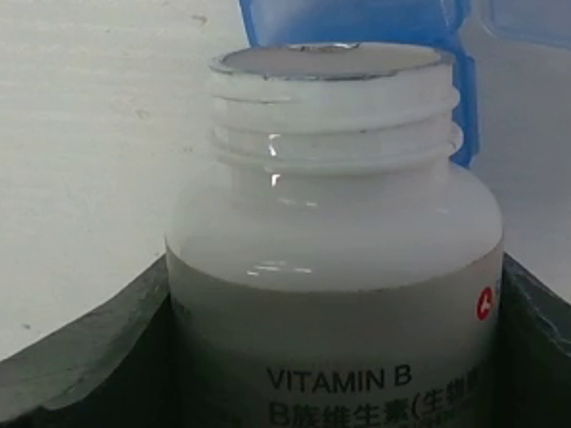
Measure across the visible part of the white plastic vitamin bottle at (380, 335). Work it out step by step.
Actual size ≈ 4.4 cm
Edges: (179, 335), (493, 335)
Size in pixels = 493 - 179 = 314 px
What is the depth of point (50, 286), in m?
0.20
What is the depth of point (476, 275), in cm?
10.0
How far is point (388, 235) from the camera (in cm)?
9.4
